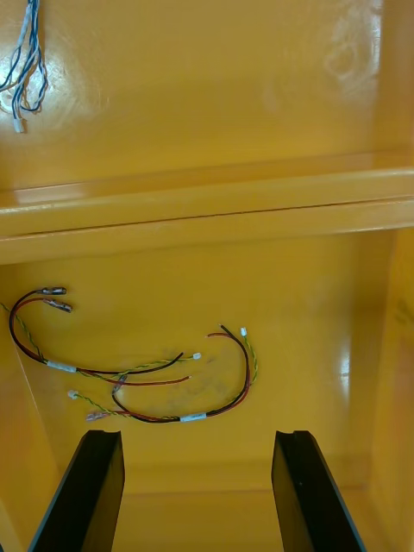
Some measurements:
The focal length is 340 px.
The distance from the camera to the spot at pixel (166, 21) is 20 centimeters.
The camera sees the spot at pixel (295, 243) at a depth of 24 centimeters.
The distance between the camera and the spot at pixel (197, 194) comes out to 17 centimeters.
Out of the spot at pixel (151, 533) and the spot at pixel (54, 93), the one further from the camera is the spot at pixel (151, 533).
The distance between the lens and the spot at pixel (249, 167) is 22 centimeters.
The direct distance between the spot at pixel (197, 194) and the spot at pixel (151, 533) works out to 31 centimeters.
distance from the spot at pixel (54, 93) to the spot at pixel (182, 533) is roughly 37 centimeters
